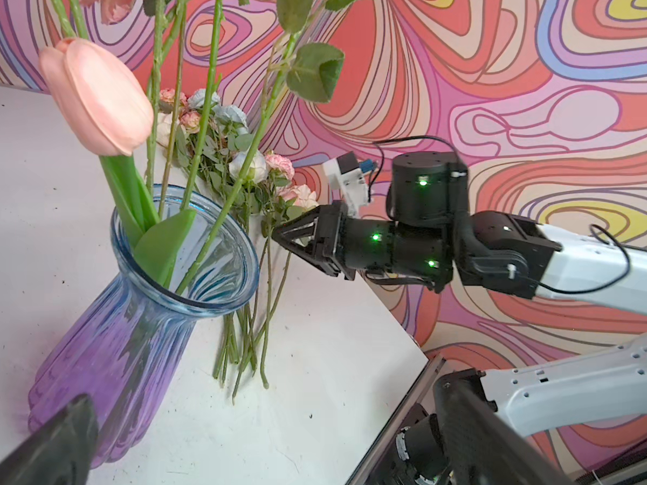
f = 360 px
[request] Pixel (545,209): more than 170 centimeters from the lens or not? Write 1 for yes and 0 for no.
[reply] 0
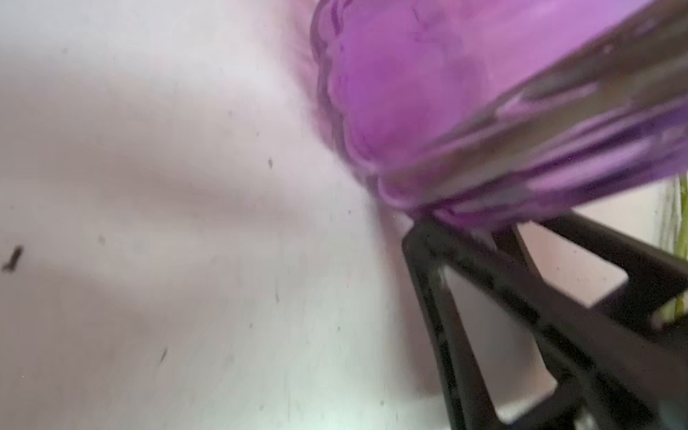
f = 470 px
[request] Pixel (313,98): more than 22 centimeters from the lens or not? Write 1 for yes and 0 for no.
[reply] 0
